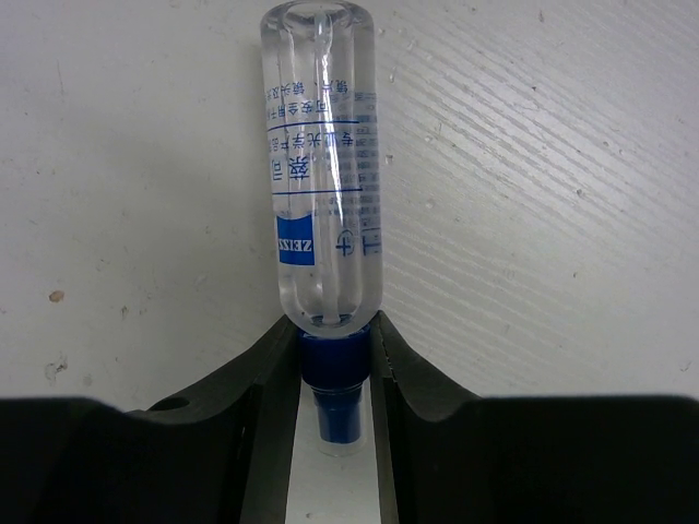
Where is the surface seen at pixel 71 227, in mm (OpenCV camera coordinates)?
(-96, -13, 147)

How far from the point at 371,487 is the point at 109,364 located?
0.355ft

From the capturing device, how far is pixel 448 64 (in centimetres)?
13.7

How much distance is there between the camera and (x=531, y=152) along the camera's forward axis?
0.141m

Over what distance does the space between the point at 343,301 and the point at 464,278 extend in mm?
50

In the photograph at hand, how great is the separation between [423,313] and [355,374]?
0.037m

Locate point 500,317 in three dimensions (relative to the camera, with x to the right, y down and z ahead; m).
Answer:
(0.052, 0.018, 0.152)

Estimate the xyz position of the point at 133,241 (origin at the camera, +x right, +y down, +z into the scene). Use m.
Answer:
(-0.075, -0.008, 0.147)

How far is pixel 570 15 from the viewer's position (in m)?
0.134

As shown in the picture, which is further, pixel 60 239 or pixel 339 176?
pixel 60 239

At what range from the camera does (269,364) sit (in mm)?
96

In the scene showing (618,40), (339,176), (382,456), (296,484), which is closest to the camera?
(382,456)

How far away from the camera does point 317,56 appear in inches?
4.28

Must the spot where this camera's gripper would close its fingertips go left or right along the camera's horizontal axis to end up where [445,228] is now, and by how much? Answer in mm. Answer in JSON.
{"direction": "right", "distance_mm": 37}

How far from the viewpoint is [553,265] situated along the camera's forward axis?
14.8 centimetres

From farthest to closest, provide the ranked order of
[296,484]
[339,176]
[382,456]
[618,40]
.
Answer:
[296,484] → [618,40] → [339,176] → [382,456]

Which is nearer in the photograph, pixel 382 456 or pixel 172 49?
pixel 382 456

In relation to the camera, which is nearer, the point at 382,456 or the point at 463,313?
the point at 382,456

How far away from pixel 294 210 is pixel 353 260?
0.021 m

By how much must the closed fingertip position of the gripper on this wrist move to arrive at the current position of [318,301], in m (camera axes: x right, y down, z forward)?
(-0.004, -0.009, -0.027)

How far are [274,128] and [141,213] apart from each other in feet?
0.202

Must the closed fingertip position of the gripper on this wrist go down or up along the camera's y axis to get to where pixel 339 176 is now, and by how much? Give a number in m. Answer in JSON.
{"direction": "up", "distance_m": 0.043}

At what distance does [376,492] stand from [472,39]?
164 mm

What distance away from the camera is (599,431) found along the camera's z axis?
0.032 m

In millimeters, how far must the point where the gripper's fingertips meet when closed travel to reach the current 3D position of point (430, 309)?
33

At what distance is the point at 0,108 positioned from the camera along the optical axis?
5.49 inches

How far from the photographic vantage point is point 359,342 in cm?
12.7
